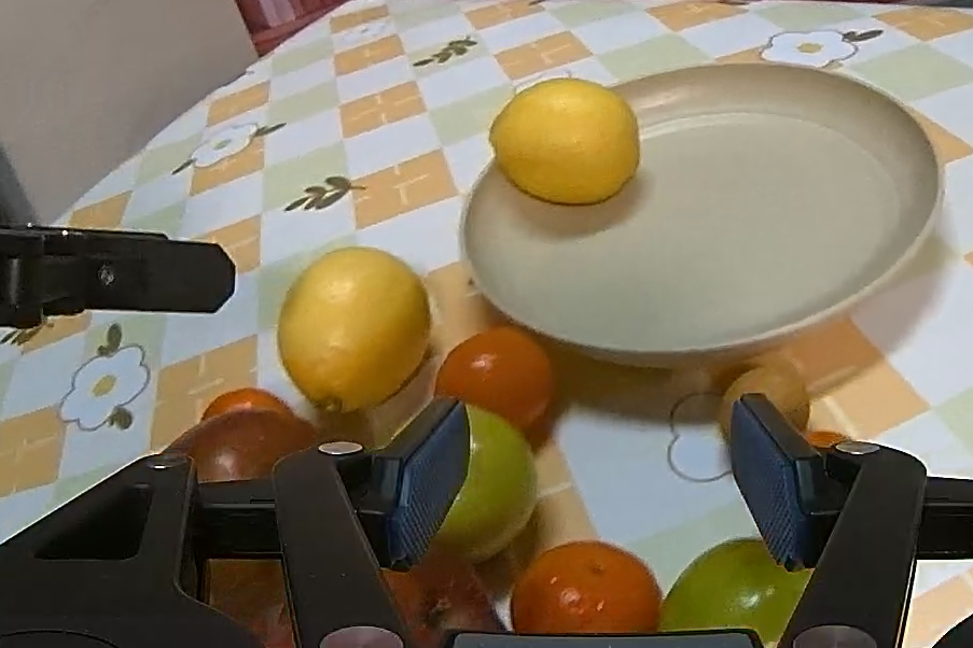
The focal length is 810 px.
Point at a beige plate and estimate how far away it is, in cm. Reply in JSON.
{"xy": [783, 192], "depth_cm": 33.9}
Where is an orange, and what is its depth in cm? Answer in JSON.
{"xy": [496, 371], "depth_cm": 25.4}
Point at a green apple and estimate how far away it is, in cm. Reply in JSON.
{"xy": [489, 512], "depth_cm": 20.9}
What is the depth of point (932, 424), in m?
0.232
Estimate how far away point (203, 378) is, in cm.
32.6
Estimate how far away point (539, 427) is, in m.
0.269
